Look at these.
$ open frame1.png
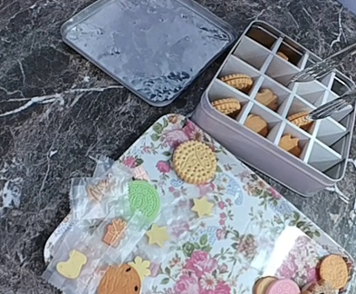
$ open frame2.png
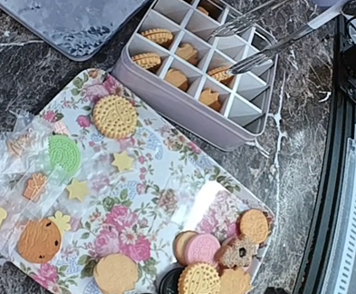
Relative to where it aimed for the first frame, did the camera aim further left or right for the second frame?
right
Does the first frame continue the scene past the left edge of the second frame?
yes
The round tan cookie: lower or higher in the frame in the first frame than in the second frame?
lower
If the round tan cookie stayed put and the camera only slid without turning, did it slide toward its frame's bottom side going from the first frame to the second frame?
yes
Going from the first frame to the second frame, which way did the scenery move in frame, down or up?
up
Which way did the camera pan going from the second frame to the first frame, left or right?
left
